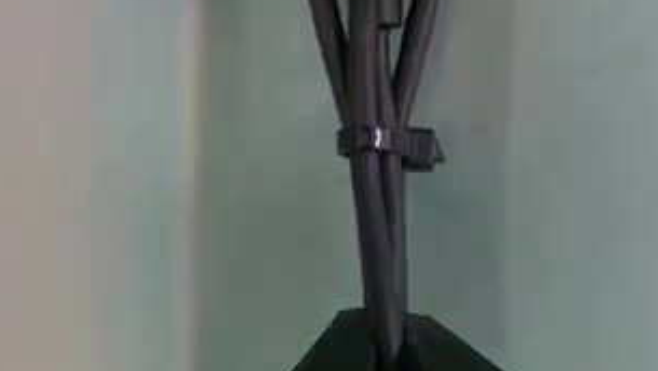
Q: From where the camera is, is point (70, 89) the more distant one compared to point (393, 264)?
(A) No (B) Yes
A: (B) Yes
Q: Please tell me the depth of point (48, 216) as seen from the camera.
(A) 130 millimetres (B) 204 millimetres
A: (A) 130 millimetres
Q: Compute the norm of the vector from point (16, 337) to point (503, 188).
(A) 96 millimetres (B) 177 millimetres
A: (A) 96 millimetres
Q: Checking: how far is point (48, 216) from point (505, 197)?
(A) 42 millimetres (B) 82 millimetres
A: (B) 82 millimetres
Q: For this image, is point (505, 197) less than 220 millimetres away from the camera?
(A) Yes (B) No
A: (A) Yes
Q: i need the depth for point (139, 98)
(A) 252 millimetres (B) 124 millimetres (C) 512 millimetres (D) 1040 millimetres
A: (B) 124 millimetres
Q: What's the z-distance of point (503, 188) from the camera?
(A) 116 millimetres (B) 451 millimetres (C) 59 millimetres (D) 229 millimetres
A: (A) 116 millimetres
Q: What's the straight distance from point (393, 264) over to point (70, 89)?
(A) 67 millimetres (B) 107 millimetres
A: (A) 67 millimetres
